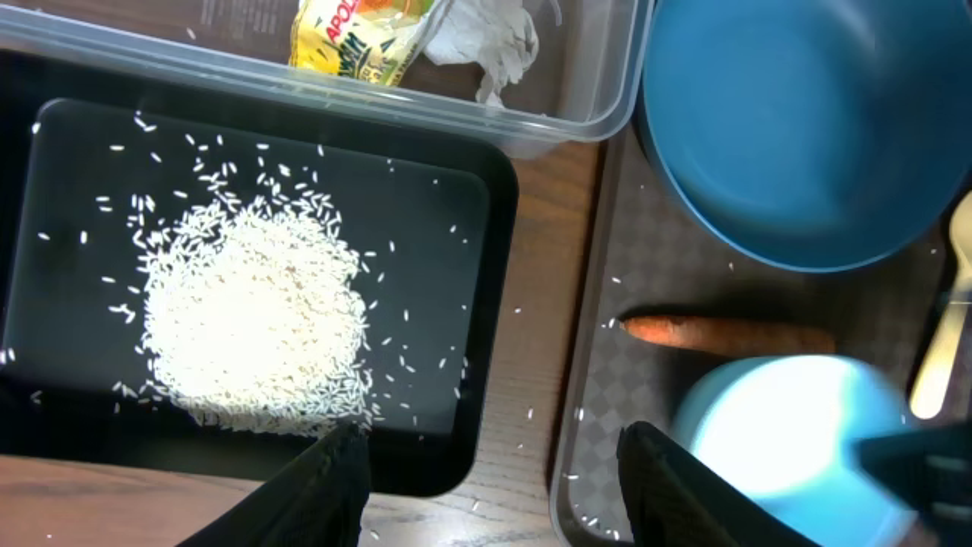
Q: Determine which of the small pale blue bowl at (x=778, y=412) and the dark blue bowl at (x=808, y=91) is farther from the gripper's fingertips and name it.
A: the dark blue bowl
Q: Is the black tray at (x=76, y=356) or the carrot located closer to the gripper's fingertips?
A: the carrot
